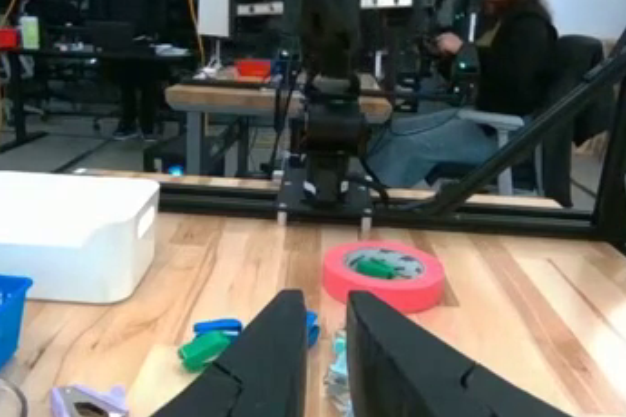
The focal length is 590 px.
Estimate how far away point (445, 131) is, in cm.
229.8
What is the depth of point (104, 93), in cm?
448.8
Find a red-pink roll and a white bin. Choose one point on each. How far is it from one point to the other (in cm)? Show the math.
Red-pink roll: at (412, 294), depth ≈ 53.1 cm
White bin: at (71, 216), depth ≈ 62.2 cm
Difference in the image plane ≈ 34.7 cm
Depth difference = 62.2 − 53.1 = 9.1 cm
Total distance = √(difference in the image plane² + depth difference²) = √(34.7² + 9.1²) = 35.9 cm
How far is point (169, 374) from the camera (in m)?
0.429
